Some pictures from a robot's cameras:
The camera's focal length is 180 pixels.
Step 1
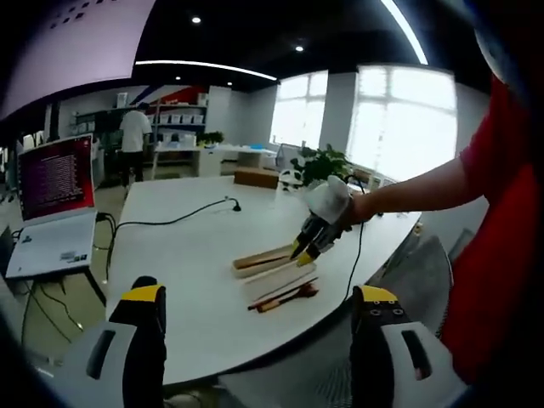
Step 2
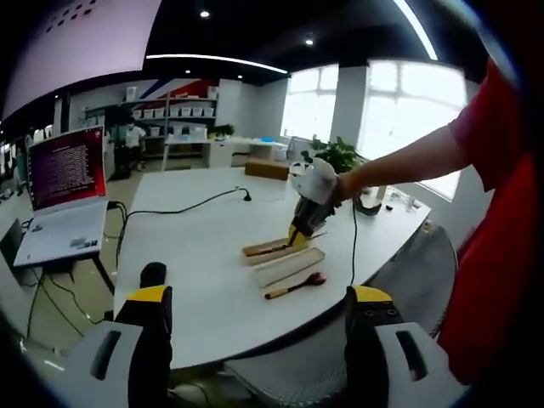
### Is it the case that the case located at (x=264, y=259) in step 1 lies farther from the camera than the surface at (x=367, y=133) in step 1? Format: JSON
{"value": false}

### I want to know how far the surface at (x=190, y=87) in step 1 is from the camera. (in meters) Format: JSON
{"value_m": 4.58}

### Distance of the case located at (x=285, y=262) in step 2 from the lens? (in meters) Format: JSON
{"value_m": 0.48}

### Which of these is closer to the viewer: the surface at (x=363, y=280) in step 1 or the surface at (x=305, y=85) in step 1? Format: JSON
{"value": "surface at (x=363, y=280) in step 1"}

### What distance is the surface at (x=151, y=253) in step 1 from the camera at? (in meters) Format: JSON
{"value_m": 0.45}

